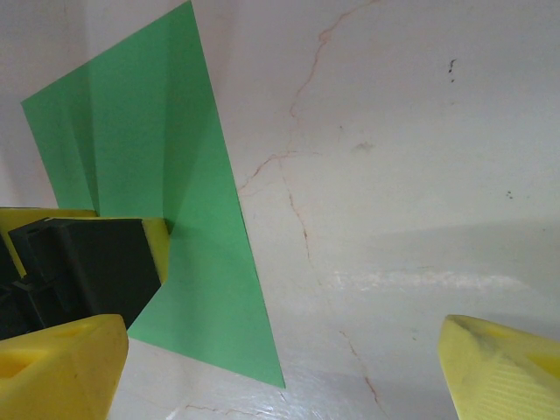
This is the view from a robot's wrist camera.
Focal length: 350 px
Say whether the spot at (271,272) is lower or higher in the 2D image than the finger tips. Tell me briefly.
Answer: The spot at (271,272) is higher in the 2D image.
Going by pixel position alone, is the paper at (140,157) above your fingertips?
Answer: Yes.
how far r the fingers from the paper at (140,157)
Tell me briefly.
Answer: Around 14.4 centimeters to the paper at (140,157).
